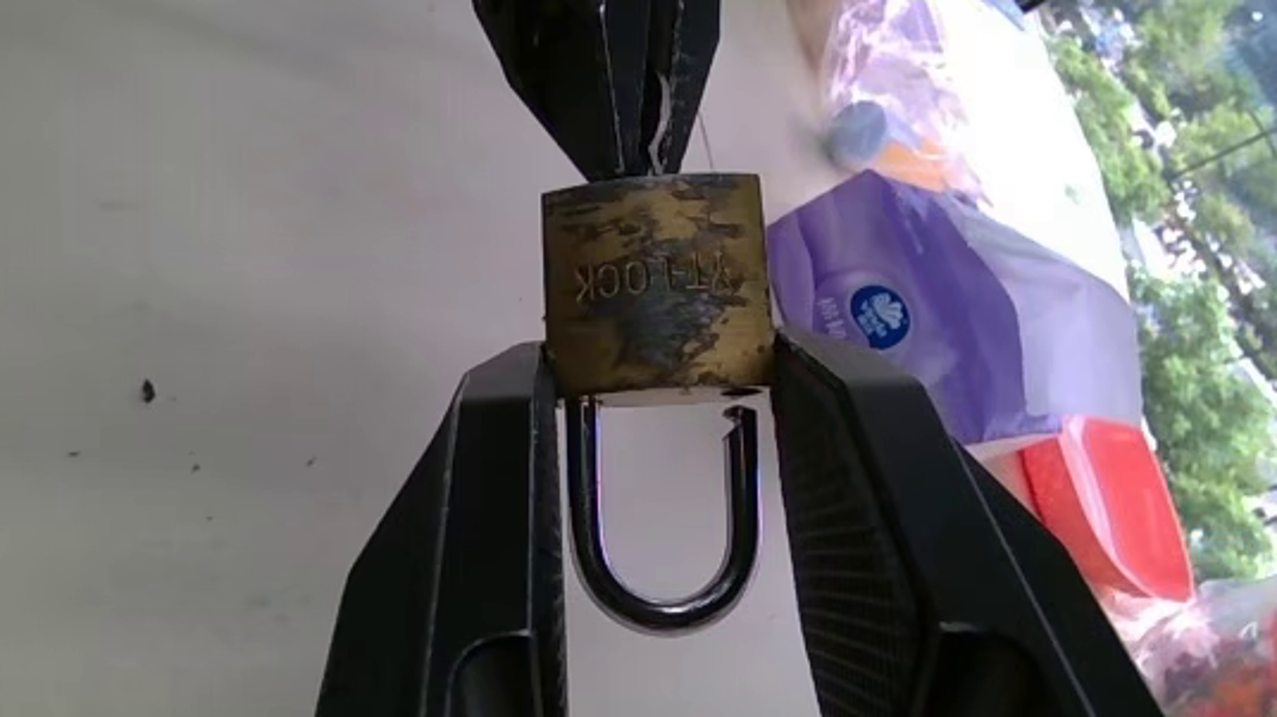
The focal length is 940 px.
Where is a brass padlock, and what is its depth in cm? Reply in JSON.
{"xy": [656, 258], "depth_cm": 9.7}
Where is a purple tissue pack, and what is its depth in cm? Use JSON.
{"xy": [1016, 337], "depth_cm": 31.1}
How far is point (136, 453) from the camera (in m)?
0.184
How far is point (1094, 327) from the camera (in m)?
0.336
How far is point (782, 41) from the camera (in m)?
0.475
